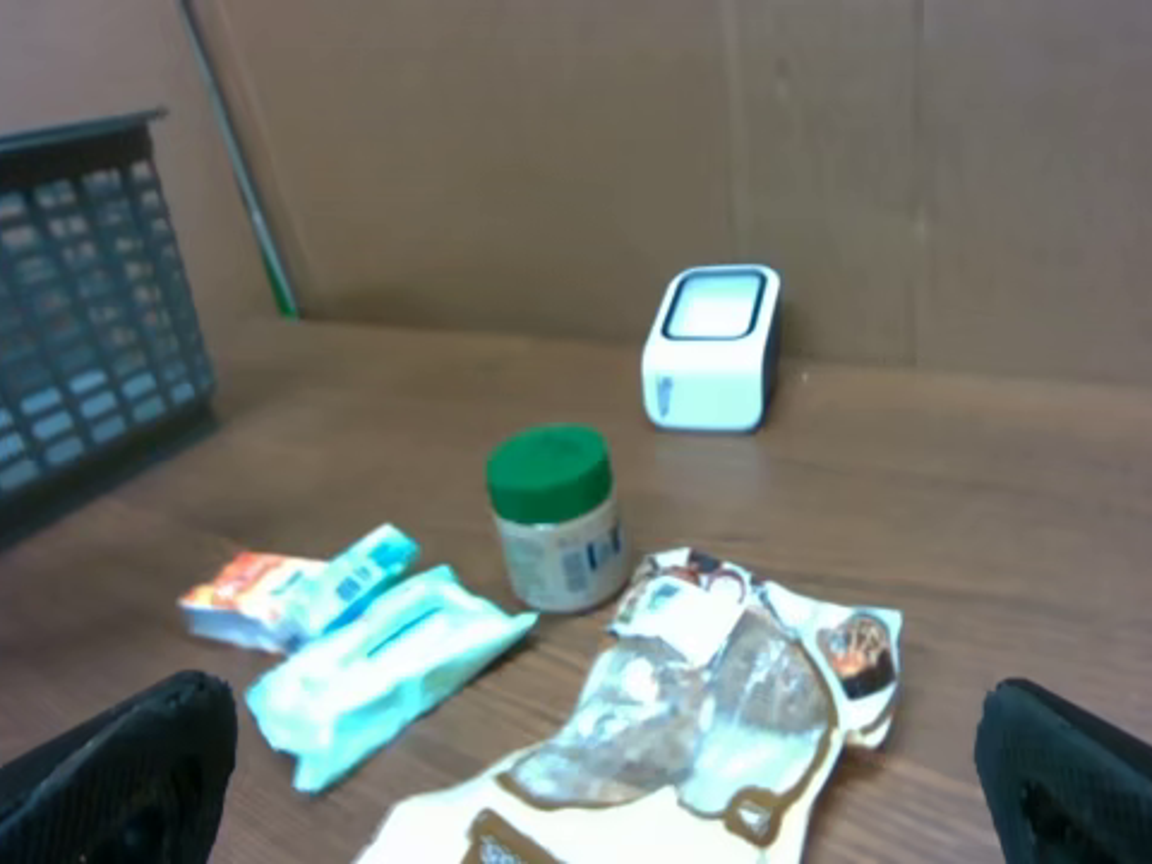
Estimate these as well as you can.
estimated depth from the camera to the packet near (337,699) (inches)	14.1
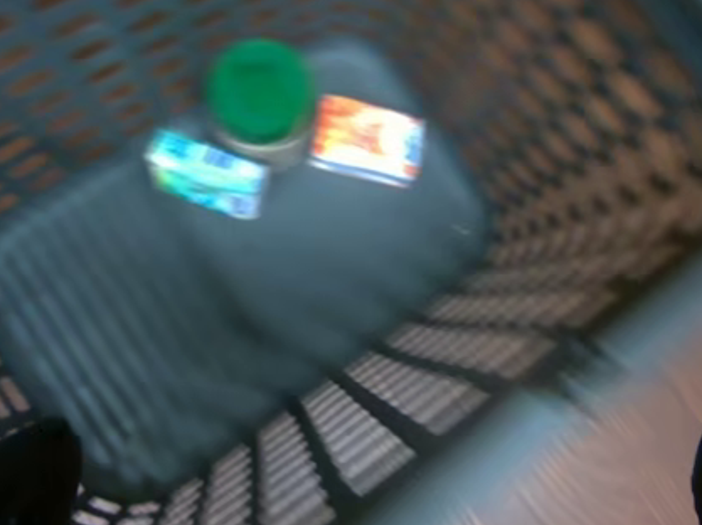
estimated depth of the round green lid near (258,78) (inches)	13.9
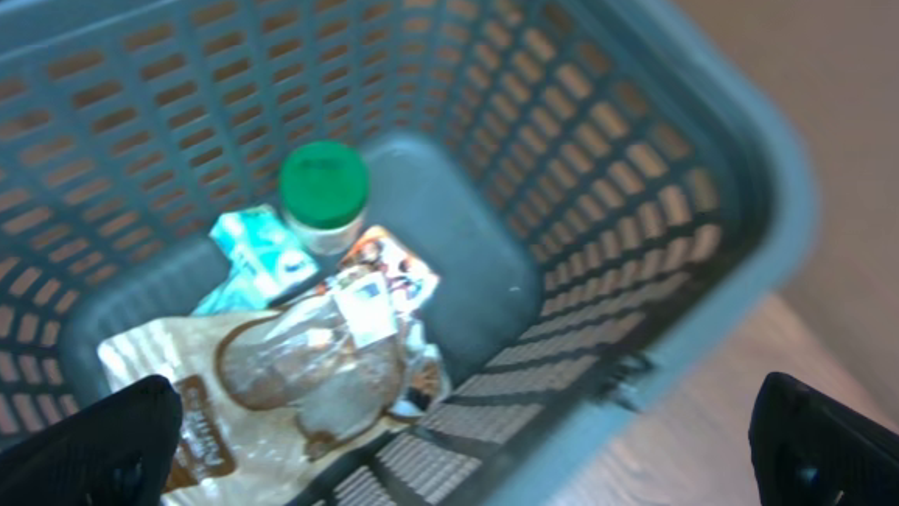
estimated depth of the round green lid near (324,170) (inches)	15.1
